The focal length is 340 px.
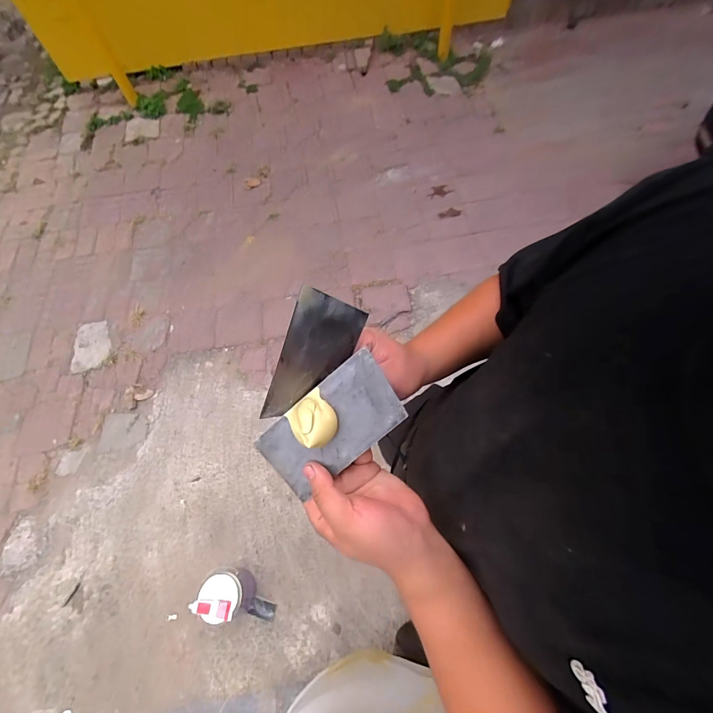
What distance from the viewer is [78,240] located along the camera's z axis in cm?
203.4

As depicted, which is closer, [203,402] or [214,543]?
[214,543]

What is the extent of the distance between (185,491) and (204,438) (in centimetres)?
22.3

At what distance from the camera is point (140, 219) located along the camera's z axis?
82.77 inches

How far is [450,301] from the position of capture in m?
1.808

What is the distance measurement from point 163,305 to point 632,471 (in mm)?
2020

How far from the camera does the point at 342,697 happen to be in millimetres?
697

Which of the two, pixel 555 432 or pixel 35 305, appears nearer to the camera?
pixel 555 432

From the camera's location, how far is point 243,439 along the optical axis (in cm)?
152.6

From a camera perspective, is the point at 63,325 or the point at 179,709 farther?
the point at 63,325

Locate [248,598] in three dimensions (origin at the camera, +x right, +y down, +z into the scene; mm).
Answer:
(-399, 892, 1265)

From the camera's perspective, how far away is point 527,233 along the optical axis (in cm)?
202.1

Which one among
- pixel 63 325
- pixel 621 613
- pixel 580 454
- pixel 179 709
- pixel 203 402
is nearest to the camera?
pixel 621 613

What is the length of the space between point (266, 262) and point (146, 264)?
0.676m

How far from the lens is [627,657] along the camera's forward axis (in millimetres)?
179

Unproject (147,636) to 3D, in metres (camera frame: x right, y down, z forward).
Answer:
(-0.757, 1.016, 1.249)

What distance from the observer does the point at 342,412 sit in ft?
1.047

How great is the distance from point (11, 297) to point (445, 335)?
2.497m

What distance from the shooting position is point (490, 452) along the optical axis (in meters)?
0.296

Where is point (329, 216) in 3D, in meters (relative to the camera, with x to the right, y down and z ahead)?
(-0.158, -0.826, 2.027)

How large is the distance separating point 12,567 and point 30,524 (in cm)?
15.0

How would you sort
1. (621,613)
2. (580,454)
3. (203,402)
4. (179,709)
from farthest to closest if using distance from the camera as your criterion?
(203,402)
(179,709)
(580,454)
(621,613)

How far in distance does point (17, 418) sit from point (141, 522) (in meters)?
0.813
